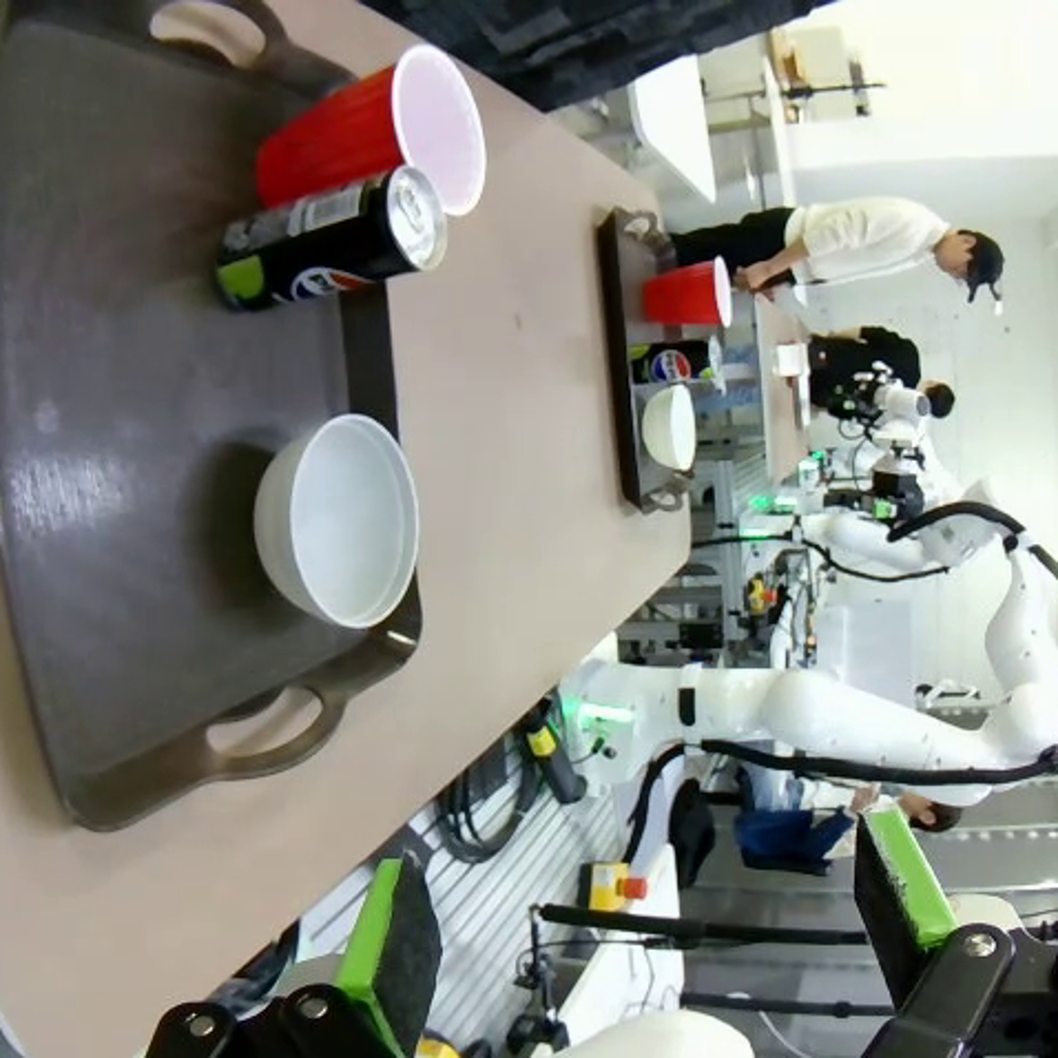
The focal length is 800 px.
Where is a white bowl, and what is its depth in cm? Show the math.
Pixel: (337, 507)
Opposite edges: (336, 417), (336, 623)
Size in pixels = 623 - 417 = 206 px
Real size ~ 11.5 cm
Depth = focal length * real size / size in pixels = 800 * 11.5 / 206 = 44.7 cm
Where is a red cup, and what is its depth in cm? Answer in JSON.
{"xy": [372, 116], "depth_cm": 37.2}
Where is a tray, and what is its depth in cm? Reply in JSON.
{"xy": [142, 403], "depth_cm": 34.8}
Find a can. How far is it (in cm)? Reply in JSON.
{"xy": [372, 231], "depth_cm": 34.6}
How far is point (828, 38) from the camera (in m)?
4.32
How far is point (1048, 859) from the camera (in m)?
3.85
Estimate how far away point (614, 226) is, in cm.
97.4
